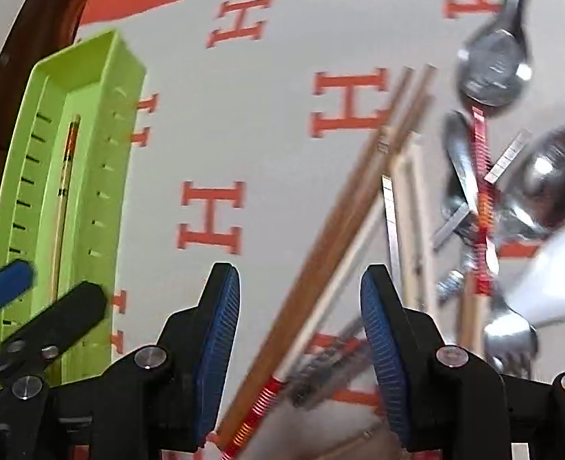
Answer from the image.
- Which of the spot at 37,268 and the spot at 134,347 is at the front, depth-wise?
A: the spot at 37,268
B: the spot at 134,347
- B
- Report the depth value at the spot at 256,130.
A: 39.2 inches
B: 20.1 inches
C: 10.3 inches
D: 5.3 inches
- C
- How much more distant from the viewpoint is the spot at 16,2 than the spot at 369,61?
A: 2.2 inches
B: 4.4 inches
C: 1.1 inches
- B
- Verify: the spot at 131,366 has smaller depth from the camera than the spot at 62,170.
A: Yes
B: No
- A
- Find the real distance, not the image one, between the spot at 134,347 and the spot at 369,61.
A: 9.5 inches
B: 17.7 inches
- A
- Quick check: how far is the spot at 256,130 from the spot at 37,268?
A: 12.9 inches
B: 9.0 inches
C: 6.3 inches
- B
